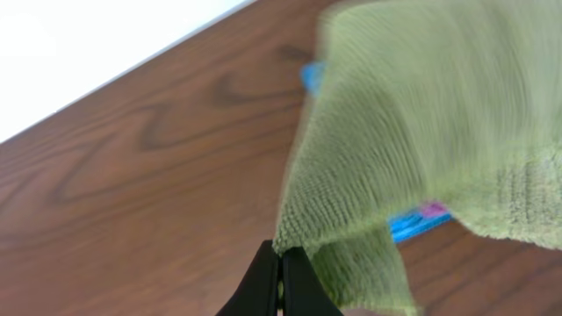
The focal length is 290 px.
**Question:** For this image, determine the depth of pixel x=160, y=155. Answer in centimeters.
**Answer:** 28.5 cm

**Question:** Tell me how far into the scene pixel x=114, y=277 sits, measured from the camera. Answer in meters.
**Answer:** 0.278 m

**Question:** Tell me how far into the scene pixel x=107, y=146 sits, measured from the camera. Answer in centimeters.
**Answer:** 31.1 cm

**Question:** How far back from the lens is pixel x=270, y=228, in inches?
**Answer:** 9.3 in

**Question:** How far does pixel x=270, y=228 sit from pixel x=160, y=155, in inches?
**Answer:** 5.4 in

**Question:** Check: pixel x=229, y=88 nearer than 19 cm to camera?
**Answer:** No

